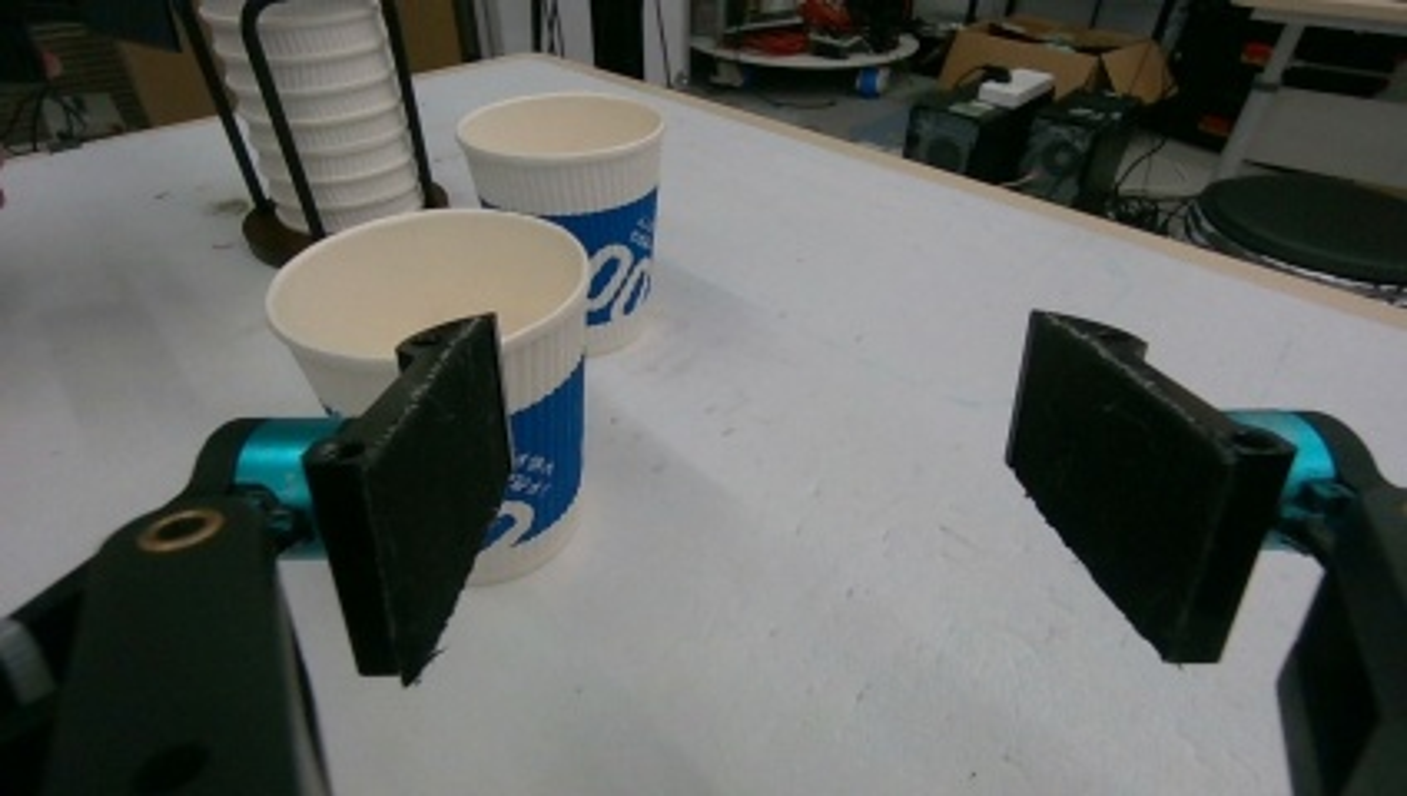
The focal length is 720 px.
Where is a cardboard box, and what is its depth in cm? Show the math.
Position in the image: (1093, 58)
Edges: (952, 49), (1167, 68)
Apparent size = sqrt((1167 - 952)^2 + (68 - 49)^2) = 216 px
Physical size: about 70.8 cm
Distance = focal length * physical size / apparent size = 720 * 70.8 / 216 = 236.0 cm
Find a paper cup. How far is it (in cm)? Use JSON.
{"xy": [436, 266], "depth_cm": 21.1}
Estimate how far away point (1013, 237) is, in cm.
41.0
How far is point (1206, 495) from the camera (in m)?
0.068
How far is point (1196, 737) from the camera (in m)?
0.184
